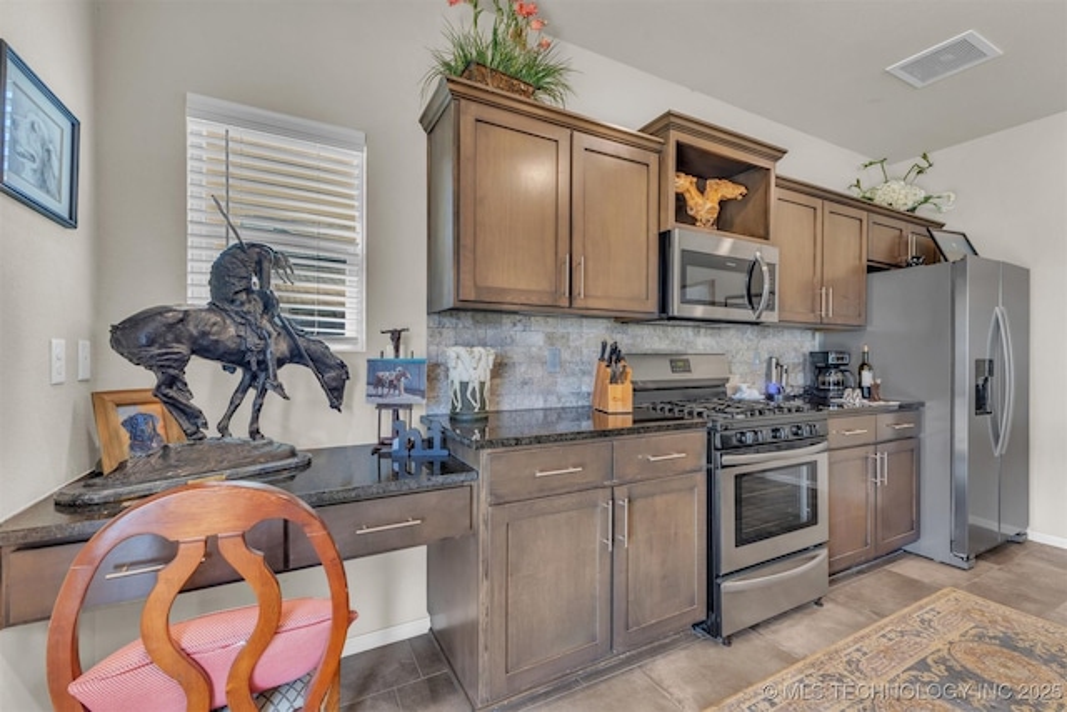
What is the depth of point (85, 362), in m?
1.548
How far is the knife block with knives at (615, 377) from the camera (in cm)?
233.4
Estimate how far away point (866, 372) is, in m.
3.283
